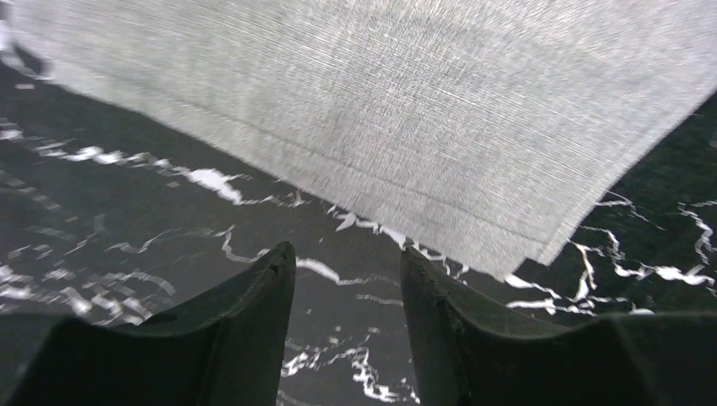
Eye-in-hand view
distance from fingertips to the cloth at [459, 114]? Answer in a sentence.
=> Distance from the claw tips to the cloth at [459, 114] is estimated at 3 in.
